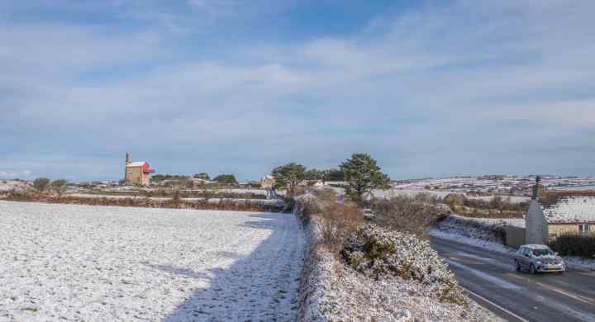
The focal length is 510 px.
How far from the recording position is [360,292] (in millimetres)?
14203

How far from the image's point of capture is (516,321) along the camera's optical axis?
1572 centimetres

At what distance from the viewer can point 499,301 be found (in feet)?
63.2

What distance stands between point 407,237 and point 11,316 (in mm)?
13711

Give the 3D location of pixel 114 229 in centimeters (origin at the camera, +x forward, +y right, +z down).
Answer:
(3594, -1283, 478)

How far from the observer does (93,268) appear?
60.9 ft

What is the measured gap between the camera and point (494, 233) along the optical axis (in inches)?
1928

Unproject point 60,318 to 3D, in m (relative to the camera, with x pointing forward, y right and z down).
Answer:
(11.76, -5.43, 3.61)

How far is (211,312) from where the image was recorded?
13.7 metres

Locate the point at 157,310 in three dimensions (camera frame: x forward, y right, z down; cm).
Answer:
(1330, -364, 387)

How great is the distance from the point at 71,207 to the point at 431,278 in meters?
52.2

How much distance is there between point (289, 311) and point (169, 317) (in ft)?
11.0

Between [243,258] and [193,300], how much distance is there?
31.3ft

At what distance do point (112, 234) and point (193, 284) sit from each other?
1661 centimetres

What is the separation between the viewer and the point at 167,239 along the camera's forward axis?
102ft

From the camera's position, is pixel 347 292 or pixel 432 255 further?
pixel 432 255

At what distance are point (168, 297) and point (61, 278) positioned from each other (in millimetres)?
3972

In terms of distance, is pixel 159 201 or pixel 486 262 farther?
pixel 159 201

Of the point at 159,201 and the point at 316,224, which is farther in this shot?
the point at 159,201

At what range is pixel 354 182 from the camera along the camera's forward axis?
78.0 meters

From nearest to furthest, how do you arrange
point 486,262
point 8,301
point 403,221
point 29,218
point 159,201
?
point 8,301, point 403,221, point 486,262, point 29,218, point 159,201

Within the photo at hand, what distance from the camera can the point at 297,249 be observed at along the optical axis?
28922 millimetres

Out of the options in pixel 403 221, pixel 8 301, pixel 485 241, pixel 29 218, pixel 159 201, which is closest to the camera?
pixel 8 301
